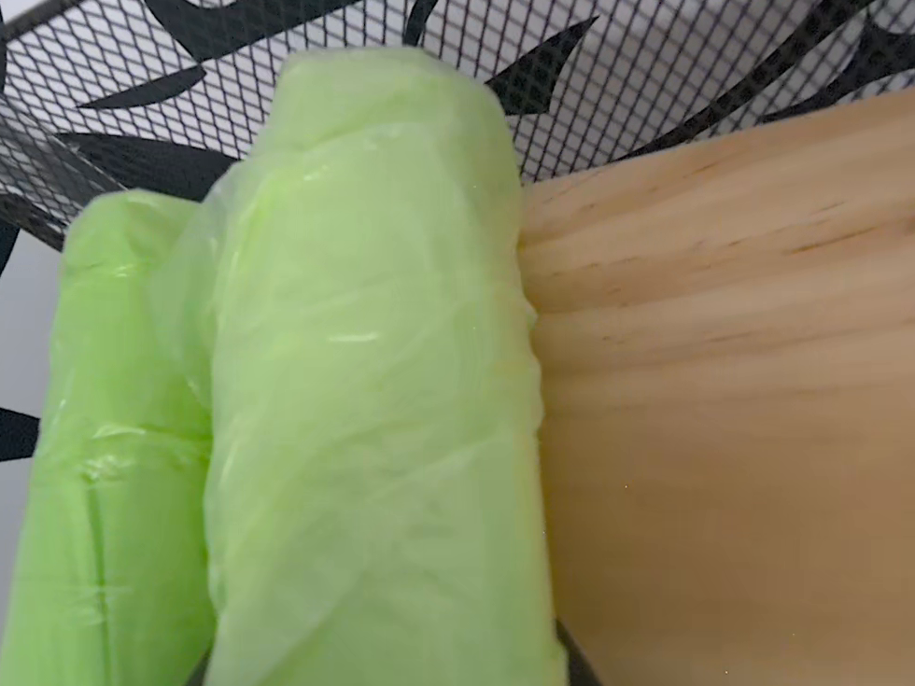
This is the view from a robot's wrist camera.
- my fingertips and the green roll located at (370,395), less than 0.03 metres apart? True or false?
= False.
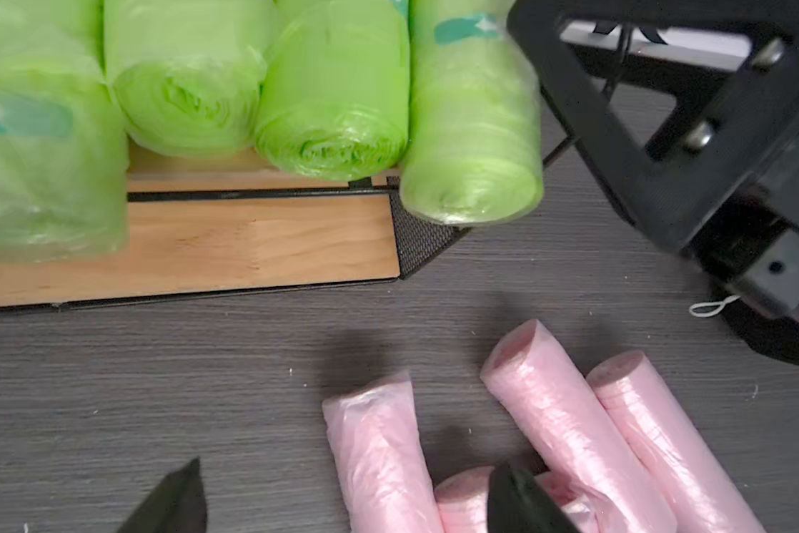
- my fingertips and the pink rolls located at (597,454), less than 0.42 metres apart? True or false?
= True.
